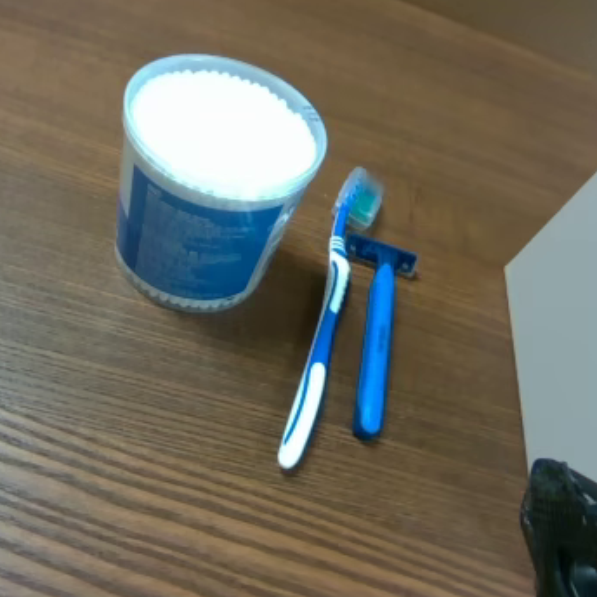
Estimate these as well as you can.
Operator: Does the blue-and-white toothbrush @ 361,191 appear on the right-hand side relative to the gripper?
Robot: Yep.
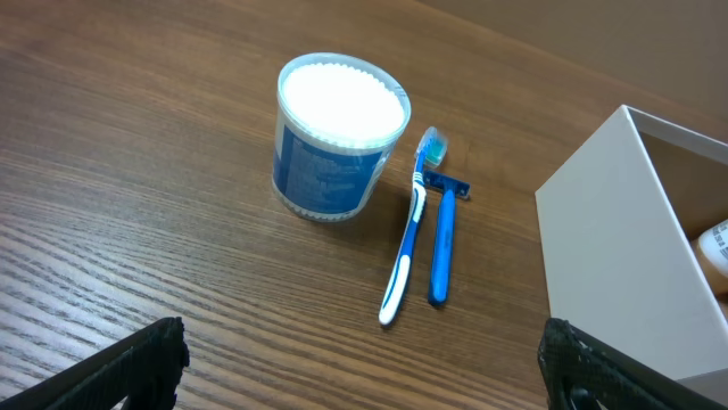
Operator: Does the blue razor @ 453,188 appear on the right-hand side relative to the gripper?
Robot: Yep.
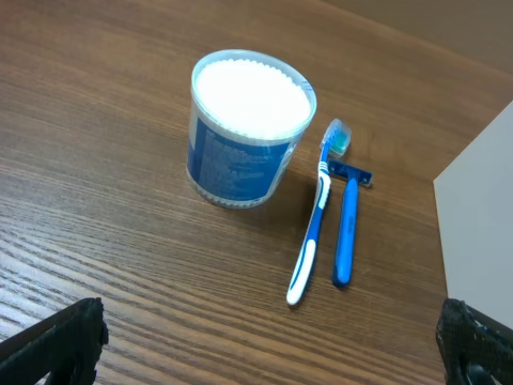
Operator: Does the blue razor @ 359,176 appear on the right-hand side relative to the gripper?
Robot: Yep.
